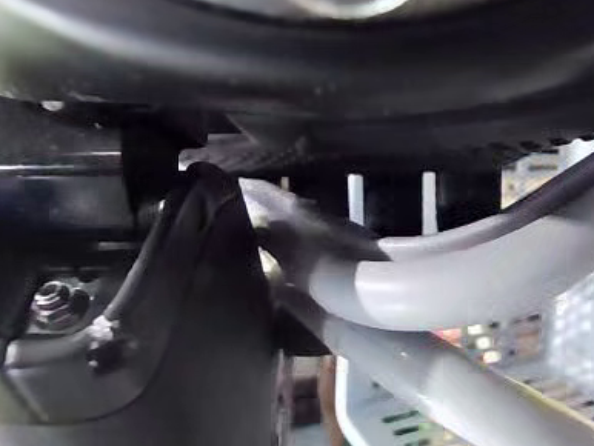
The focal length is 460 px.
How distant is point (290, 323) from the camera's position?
0.09m

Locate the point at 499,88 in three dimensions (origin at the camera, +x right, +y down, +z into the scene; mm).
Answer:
(22, -15, 51)

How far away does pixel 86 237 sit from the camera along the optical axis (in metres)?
0.06

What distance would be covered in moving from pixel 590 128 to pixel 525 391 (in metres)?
0.04

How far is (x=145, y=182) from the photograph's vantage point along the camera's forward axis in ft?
0.21

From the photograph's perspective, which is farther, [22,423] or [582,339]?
[582,339]

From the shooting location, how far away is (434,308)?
0.07 meters

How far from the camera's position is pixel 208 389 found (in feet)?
0.21

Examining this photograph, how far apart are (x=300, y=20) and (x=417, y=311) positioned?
42 millimetres

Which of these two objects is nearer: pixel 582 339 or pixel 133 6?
pixel 133 6

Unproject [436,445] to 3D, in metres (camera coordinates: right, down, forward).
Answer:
(0.081, 0.130, 0.267)

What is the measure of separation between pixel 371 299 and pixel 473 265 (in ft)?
0.05

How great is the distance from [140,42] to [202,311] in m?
0.03

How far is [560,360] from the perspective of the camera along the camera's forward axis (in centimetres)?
33.7

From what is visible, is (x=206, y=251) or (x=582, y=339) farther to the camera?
(x=582, y=339)

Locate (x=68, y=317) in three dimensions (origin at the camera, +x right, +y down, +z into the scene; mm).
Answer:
(-27, 11, 55)

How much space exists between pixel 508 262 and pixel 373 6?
38mm

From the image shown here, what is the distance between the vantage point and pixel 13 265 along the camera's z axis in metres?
0.06

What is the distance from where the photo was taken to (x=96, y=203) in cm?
6.1

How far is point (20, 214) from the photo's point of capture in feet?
0.20

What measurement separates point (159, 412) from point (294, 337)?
0.108ft
